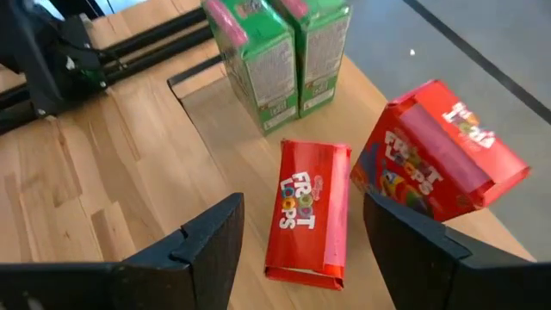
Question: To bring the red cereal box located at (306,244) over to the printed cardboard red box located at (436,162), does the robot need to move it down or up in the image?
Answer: Up

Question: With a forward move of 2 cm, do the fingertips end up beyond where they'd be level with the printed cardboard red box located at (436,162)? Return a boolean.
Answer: False

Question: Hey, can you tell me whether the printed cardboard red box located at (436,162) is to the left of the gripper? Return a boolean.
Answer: False

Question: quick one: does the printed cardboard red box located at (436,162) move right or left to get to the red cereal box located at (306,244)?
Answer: Left

